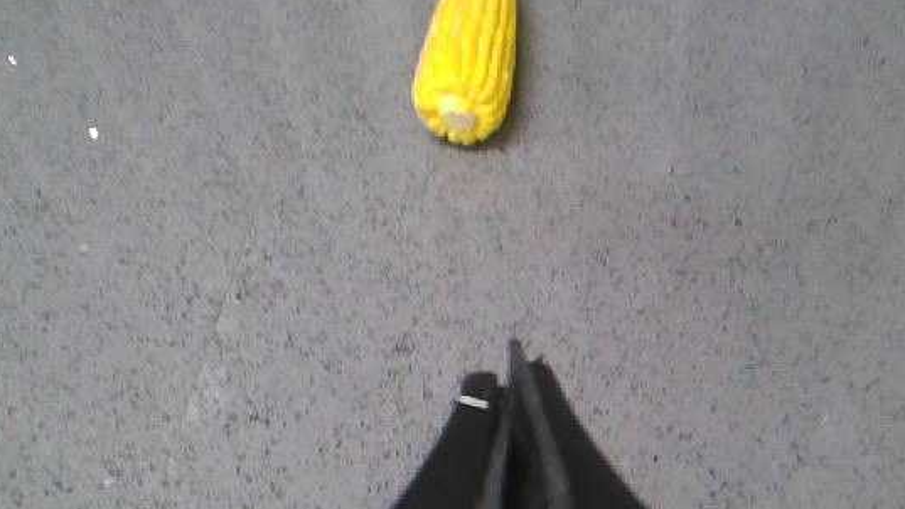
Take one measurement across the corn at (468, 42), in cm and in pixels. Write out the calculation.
Actual size: about 4.9 cm
Edge pixels: (427, 32), (514, 54)
Apparent size = sqrt((514 - 427)^2 + (54 - 32)^2) = 90 px
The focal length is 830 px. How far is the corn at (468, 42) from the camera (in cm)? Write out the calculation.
Distance = focal length * actual size / apparent size = 830 * 4.9 / 90 = 45.2 cm
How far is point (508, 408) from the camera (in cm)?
9.9
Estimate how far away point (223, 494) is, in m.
0.31
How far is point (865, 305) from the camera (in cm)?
35.8
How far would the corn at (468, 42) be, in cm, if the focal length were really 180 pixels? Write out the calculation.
Distance = focal length * actual size / apparent size = 180 * 4.9 / 90 = 9.8 cm
